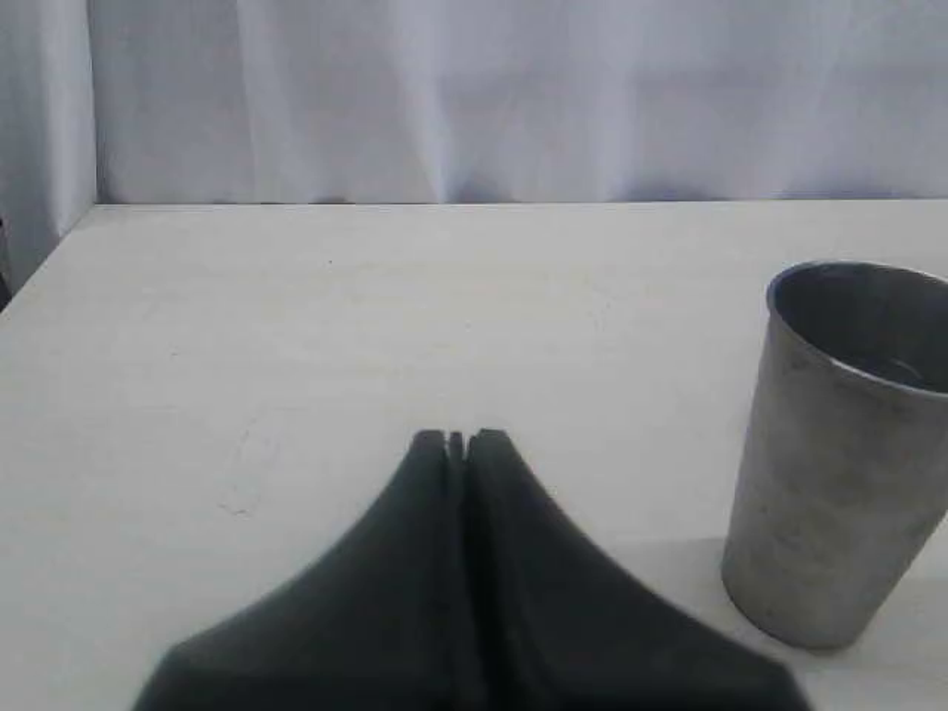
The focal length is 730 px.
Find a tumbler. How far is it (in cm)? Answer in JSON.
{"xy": [839, 452], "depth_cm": 24.2}
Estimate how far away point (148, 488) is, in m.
0.372
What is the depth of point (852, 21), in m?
0.634
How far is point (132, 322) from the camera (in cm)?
50.1
